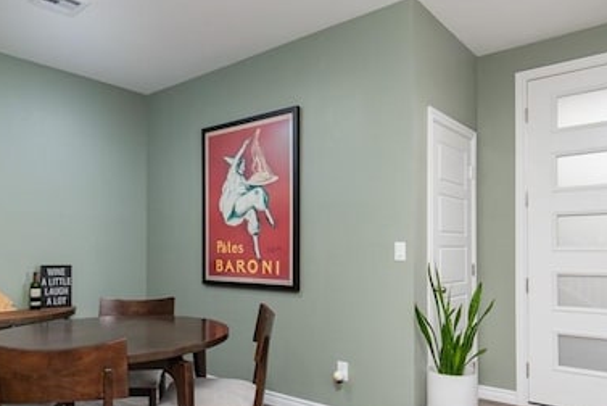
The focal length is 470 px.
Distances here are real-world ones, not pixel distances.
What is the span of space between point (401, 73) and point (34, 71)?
9.45 feet

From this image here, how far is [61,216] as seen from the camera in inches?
151

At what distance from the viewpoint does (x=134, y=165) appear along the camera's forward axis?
14.6ft

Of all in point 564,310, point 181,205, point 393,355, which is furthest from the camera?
point 181,205

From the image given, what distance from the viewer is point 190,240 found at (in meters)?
4.09

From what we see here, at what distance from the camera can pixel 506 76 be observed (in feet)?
12.2

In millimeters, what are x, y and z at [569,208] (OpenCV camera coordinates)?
(1835, 50, 3379)

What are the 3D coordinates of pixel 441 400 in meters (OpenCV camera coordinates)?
(0.79, 1.14, 2.69)

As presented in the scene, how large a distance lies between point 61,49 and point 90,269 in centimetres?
180

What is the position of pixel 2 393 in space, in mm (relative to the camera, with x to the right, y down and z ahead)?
(-986, 625, 1451)

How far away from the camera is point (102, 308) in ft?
9.40

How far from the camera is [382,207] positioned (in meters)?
2.97

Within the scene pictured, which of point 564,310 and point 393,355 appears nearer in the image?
point 393,355

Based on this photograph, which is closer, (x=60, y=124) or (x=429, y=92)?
(x=429, y=92)

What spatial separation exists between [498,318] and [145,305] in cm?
259

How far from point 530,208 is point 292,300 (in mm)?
1866

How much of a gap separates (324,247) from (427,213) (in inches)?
28.0

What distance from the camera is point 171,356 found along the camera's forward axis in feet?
6.09

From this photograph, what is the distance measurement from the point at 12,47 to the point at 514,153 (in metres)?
3.81

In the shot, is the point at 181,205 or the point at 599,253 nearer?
the point at 599,253

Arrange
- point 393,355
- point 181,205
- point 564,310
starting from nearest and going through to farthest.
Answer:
point 393,355
point 564,310
point 181,205

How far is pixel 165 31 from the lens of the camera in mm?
3286

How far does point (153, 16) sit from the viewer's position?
308cm
